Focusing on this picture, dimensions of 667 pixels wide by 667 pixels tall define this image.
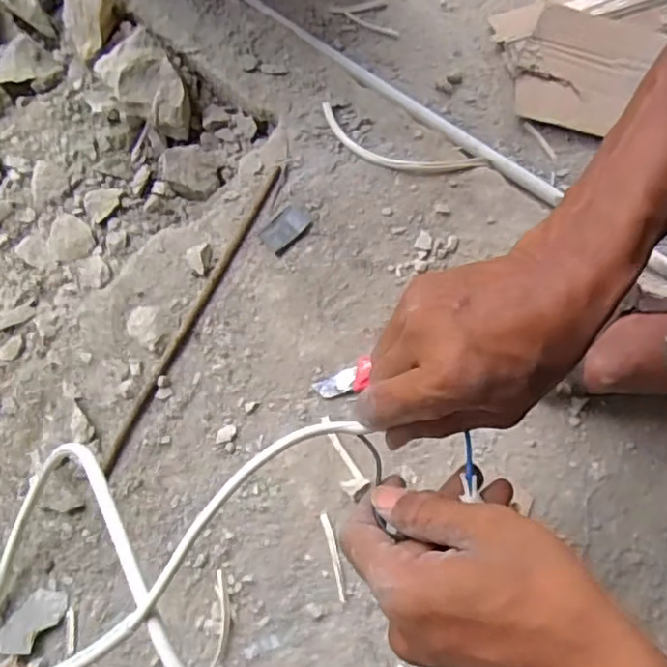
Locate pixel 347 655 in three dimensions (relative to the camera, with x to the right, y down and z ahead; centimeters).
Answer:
(1.1, 26.2, 50.5)

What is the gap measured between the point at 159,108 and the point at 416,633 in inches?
23.73

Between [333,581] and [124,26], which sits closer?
[333,581]

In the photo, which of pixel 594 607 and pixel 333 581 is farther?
pixel 333 581

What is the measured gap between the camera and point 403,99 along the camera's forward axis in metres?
0.729

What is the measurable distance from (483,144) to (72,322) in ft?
1.585

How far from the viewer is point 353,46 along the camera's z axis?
78.0cm

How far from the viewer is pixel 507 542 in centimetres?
27.1

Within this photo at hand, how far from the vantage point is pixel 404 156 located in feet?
2.139

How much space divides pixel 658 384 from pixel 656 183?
0.256m

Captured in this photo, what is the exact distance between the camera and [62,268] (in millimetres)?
625

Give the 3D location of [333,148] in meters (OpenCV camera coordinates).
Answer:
(-0.001, -0.198, 0.662)

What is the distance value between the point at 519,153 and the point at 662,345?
309mm

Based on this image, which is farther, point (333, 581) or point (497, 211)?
point (497, 211)

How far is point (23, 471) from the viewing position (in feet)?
1.785

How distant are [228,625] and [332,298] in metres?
0.304

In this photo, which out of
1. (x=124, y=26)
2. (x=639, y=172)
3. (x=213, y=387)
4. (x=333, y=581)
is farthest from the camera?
(x=124, y=26)

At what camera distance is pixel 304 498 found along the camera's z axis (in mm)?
543

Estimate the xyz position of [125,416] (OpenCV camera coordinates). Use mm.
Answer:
(-189, 75, 563)

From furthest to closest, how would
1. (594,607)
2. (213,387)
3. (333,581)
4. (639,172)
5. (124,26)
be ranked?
(124,26), (213,387), (333,581), (639,172), (594,607)

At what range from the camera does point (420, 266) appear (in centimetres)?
61.7

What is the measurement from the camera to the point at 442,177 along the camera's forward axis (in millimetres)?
644

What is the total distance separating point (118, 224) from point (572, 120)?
526mm
